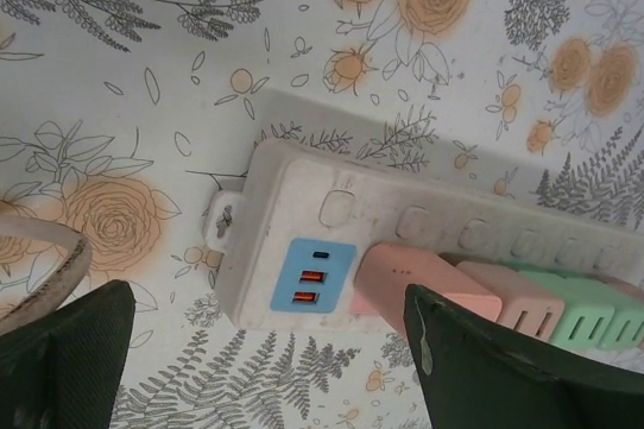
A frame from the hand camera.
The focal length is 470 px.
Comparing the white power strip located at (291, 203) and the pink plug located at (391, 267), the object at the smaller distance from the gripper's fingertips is the white power strip.
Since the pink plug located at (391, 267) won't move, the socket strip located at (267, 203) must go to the right in the image to meet it.
